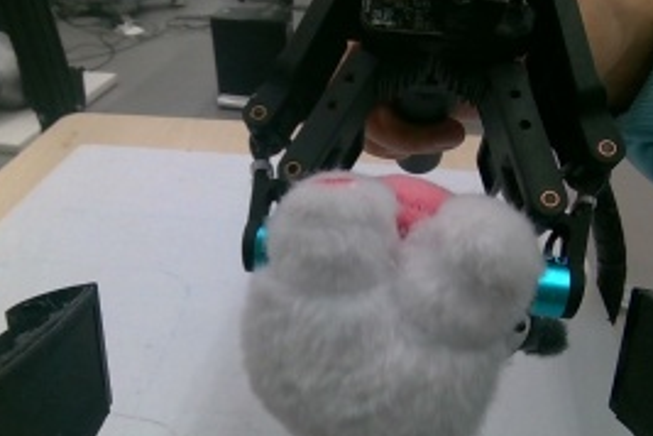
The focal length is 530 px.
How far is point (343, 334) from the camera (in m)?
0.085
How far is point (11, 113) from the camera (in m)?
2.112
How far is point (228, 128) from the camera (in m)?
0.649
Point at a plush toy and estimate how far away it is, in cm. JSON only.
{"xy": [394, 285], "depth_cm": 8.7}
